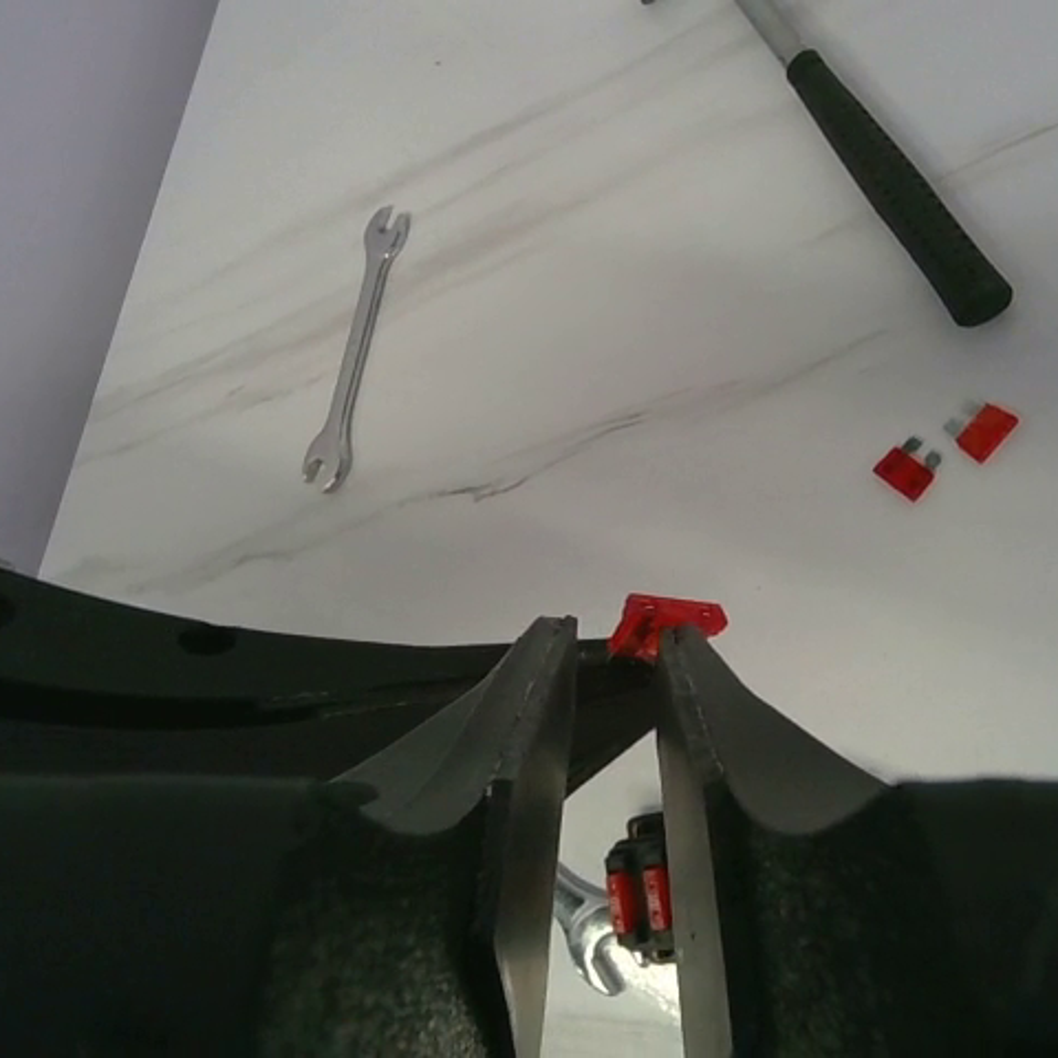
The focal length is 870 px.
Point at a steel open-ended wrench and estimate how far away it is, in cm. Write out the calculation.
Pixel: (331, 452)
Endpoints: (320, 488), (394, 214)
Size in the image = √((394 - 320)² + (488 - 214)²) = 284 px
Real size ≈ 15.5 cm
Distance = focal length · real size / size in the image = 870 · 15.5 / 284 = 47.5 cm
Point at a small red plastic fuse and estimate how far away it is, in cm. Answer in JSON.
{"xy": [651, 616], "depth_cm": 14.8}
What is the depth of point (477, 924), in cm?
6.2
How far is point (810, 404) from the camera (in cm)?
32.8
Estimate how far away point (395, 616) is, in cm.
42.2
